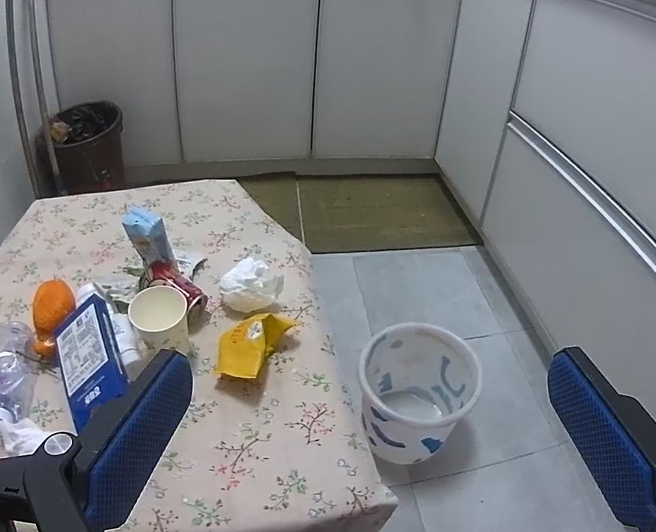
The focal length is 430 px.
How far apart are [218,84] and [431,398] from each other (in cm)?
96.0

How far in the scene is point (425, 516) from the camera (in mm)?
584

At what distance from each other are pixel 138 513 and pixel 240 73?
1.064 metres

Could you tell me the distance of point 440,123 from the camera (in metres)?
1.243

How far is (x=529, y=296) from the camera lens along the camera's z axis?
0.833 meters

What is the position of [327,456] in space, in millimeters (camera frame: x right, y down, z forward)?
(-4, 199, 415)

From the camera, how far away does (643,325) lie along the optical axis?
1.641 ft

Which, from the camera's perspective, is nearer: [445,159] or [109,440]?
[109,440]

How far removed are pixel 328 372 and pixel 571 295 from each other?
0.478 meters

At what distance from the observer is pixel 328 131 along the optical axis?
123.0 cm

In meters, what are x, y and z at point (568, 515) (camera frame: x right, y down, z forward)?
(0.392, 0.441, 0.555)

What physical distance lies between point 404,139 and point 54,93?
3.613 feet

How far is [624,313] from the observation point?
1.770 feet

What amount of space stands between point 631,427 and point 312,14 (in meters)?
1.161

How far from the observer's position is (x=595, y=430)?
0.260 feet

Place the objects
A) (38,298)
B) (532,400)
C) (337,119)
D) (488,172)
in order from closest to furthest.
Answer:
1. (38,298)
2. (532,400)
3. (488,172)
4. (337,119)

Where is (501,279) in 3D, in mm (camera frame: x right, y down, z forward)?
(437, 38, 1018)

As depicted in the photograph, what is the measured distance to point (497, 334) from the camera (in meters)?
0.881

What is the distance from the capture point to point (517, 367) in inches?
31.95

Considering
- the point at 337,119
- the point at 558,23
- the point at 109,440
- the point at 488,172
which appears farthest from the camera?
the point at 337,119

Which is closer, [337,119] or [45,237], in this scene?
[45,237]

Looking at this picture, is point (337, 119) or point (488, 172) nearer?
point (488, 172)

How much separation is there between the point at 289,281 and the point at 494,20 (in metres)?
0.778
